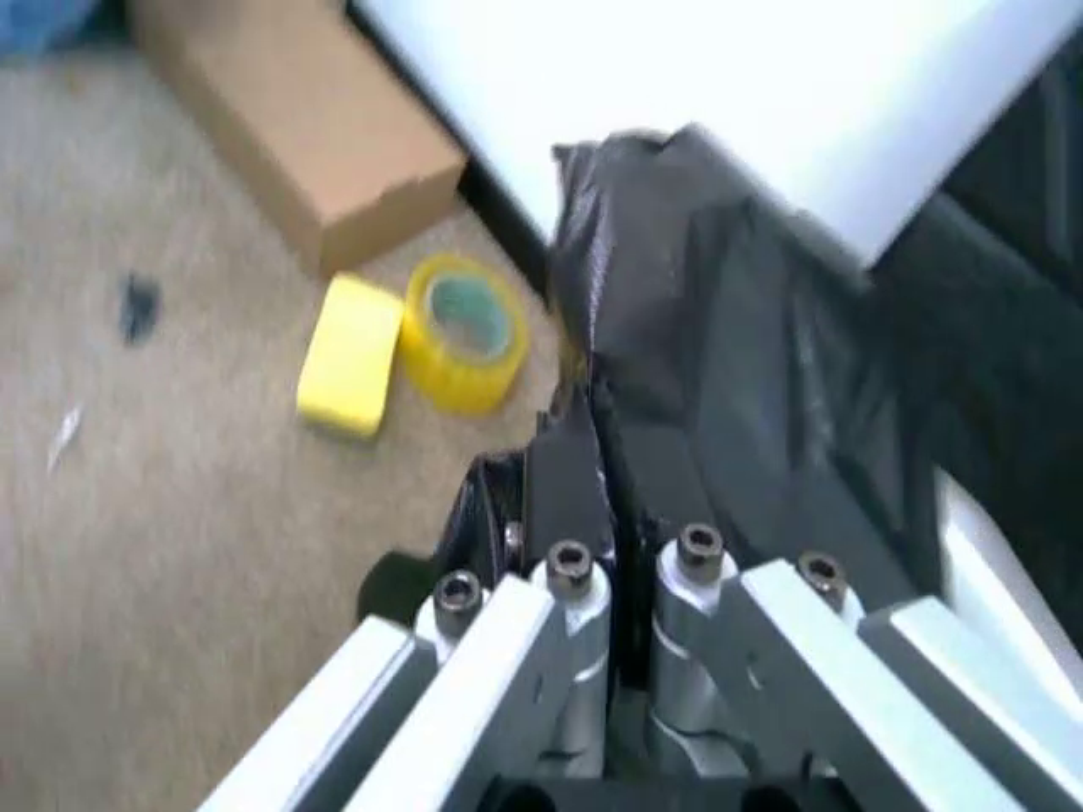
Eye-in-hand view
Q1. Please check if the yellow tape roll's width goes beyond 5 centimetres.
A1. Yep.

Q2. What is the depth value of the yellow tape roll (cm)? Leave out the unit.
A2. 56.3

